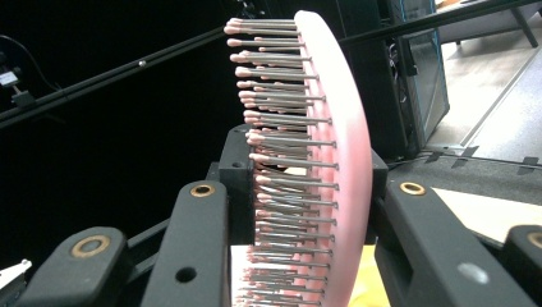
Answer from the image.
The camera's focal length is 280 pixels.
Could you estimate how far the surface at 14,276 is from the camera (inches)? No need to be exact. 12 in.
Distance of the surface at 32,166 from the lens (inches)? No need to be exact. 38 in.
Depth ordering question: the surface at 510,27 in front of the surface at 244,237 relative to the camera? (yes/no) No.
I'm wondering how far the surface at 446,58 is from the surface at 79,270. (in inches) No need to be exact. 148 in.
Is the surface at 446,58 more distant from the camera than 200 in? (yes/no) No.
